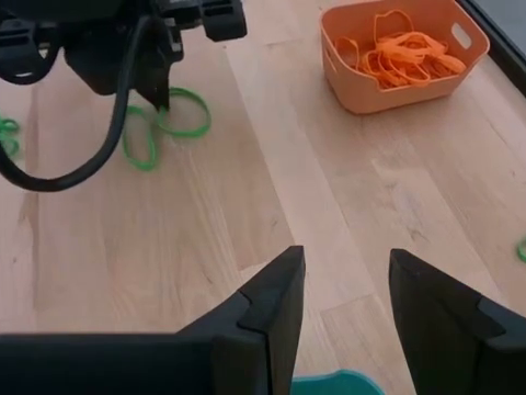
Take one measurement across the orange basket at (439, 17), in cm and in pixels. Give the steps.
True size ≈ 16.1 cm
Edges: (323, 65), (486, 37)
Apparent size = √((486 - 323)² + (65 - 37)²) = 165 px
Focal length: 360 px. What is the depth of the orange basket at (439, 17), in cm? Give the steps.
Depth = focal length × true size / apparent size = 360 × 16.1 / 165 = 35.1 cm
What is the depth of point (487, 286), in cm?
28.1
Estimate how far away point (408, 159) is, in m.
0.34
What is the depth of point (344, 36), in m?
0.37
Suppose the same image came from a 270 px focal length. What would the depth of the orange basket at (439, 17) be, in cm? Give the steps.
Depth = focal length × true size / apparent size = 270 × 16.1 / 165 = 26.3 cm
